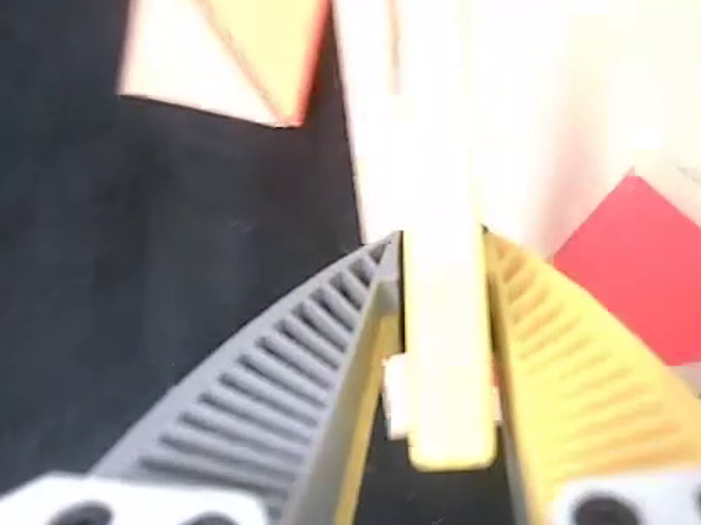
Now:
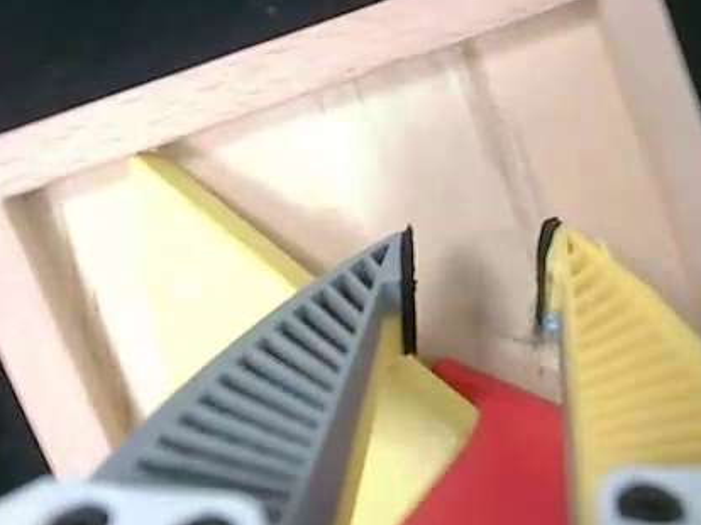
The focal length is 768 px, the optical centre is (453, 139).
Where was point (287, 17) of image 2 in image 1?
out of view
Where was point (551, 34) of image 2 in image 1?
out of view
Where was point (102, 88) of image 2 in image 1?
out of view
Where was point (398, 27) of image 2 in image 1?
out of view
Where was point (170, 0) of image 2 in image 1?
out of view
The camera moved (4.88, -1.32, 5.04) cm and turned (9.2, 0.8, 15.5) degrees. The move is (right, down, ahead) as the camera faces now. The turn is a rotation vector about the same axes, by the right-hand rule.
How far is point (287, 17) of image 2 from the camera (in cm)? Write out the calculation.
Match in image 1: out of view, so can't triangulate
Depth: about 13.4 cm
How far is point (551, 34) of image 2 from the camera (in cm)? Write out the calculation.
Match in image 1: out of view, so can't triangulate
Depth: about 13.7 cm
